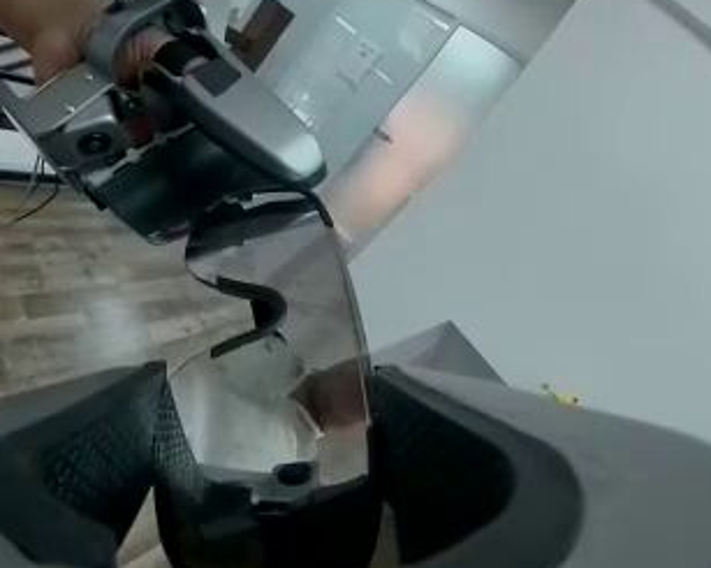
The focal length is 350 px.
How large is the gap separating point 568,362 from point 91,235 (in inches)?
77.06

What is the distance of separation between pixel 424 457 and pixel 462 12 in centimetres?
357.9

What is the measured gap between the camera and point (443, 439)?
0.08 metres

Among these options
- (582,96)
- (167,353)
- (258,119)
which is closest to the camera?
(258,119)

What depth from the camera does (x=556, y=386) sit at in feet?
4.09

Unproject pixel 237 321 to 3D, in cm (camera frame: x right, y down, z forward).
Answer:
(-56.4, 19.6, 167.1)

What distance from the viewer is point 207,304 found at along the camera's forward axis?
158.0 centimetres

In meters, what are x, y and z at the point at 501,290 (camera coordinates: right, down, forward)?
(0.515, 0.036, 1.271)

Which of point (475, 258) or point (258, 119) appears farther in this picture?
point (475, 258)

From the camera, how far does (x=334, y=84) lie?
3.22 meters

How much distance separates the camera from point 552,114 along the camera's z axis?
1087 mm

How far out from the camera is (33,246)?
1.00 meters

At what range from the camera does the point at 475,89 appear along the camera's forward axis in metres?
2.79

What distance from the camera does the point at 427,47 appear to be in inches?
111.03

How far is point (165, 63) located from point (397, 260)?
1.29 metres

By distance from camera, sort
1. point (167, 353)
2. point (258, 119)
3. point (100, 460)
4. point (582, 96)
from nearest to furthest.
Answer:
1. point (100, 460)
2. point (258, 119)
3. point (582, 96)
4. point (167, 353)

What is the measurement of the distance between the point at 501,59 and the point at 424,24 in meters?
0.79

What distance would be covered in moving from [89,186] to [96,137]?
36mm

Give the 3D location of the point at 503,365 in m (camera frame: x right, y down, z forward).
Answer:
(0.536, 0.301, 1.308)

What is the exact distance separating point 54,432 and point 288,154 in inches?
5.12

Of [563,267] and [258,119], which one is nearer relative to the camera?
[258,119]

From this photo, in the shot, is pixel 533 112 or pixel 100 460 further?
pixel 533 112

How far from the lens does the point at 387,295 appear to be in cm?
143.6
